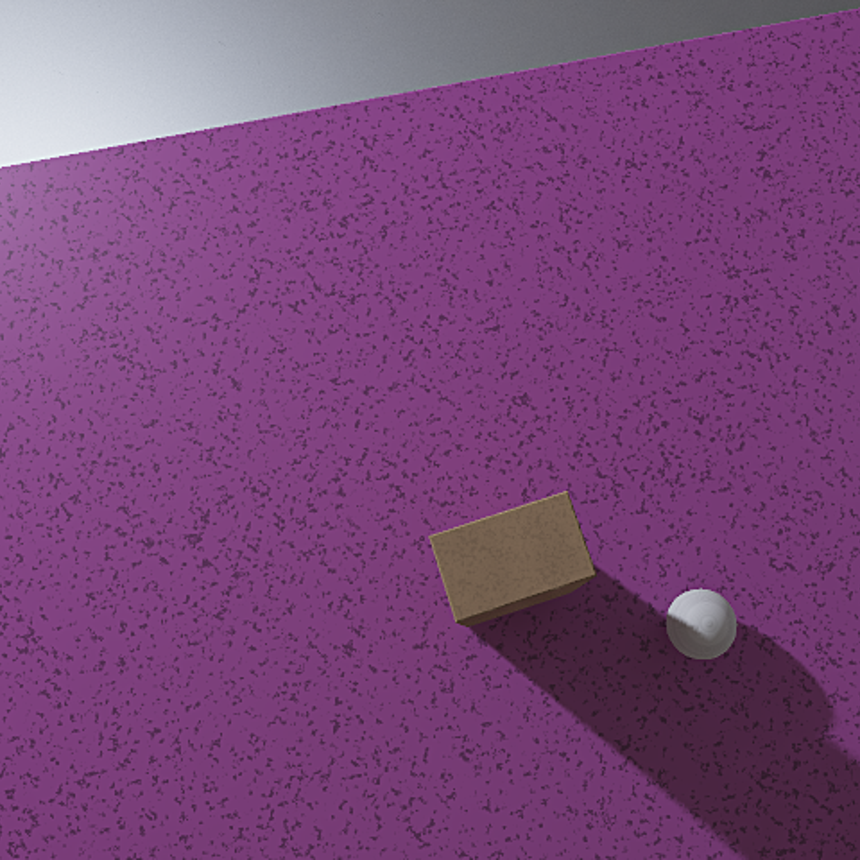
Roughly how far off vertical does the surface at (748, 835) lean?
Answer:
90°
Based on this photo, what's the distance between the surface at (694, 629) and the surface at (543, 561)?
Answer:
15.0 cm
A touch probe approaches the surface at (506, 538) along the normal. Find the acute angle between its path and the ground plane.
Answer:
90°
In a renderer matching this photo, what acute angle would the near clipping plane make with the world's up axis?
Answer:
77°
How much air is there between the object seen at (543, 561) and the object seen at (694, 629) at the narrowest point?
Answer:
5.6 cm
